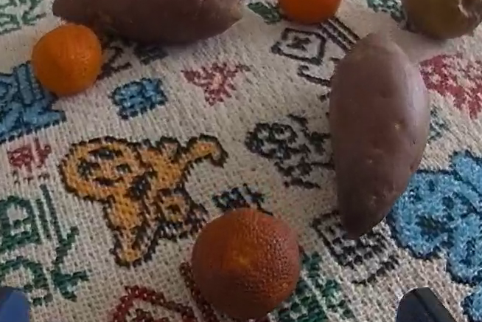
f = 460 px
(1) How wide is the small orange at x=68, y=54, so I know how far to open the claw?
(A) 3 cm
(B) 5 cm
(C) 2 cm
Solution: A
